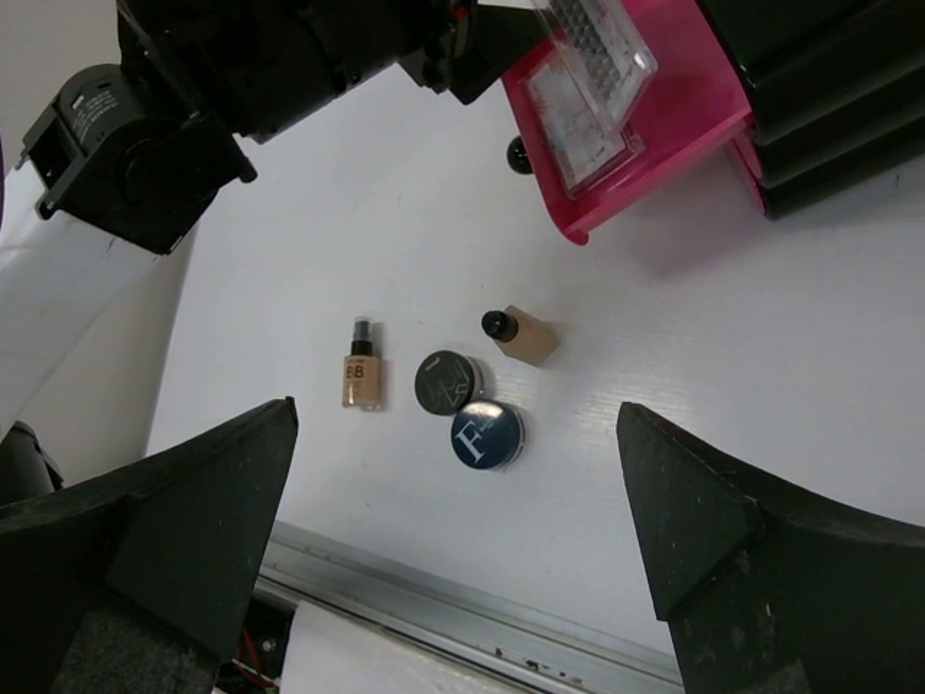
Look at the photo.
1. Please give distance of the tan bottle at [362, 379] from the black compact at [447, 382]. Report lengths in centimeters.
10.1 cm.
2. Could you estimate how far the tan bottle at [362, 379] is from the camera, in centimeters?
57.8 cm.
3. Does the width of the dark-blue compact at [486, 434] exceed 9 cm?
No.
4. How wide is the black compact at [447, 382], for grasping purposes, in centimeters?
6.5 cm.
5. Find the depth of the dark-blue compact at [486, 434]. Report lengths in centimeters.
50.2 cm.
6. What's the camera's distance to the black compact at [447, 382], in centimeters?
53.1 cm.
